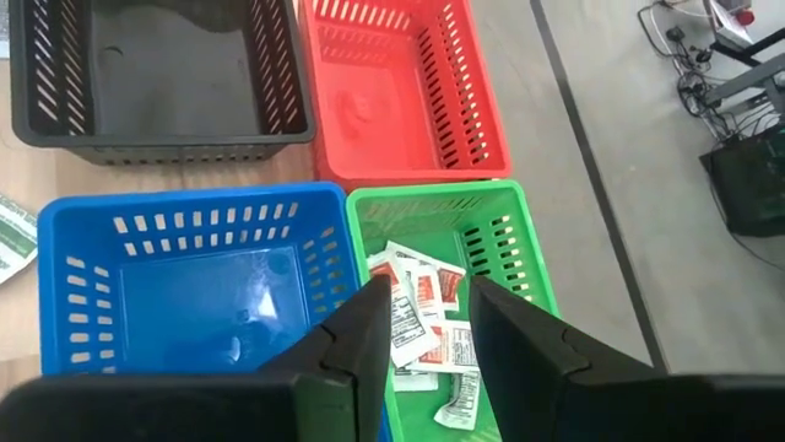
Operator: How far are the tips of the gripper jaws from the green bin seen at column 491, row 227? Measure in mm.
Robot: 154 millimetres
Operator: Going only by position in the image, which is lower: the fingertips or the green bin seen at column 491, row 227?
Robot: the fingertips
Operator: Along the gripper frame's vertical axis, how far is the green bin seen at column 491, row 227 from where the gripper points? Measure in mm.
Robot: 36 millimetres down
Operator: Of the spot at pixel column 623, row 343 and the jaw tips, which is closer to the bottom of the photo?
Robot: the spot at pixel column 623, row 343
